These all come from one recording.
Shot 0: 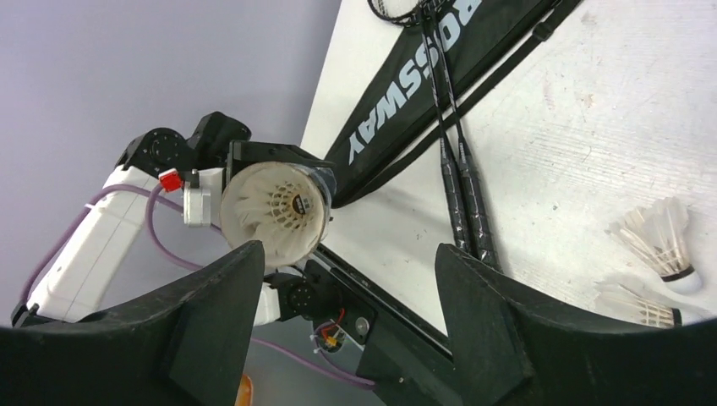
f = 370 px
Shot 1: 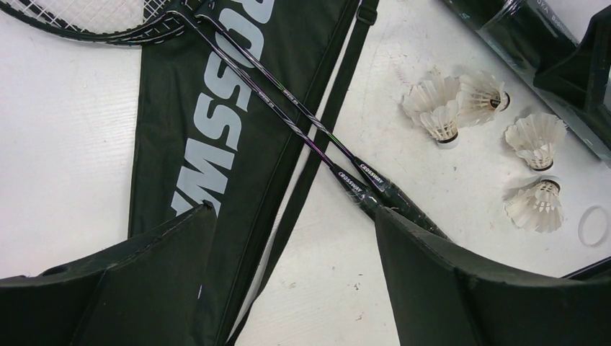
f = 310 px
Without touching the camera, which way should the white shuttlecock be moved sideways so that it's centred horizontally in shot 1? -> left
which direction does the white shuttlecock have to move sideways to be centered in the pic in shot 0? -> left
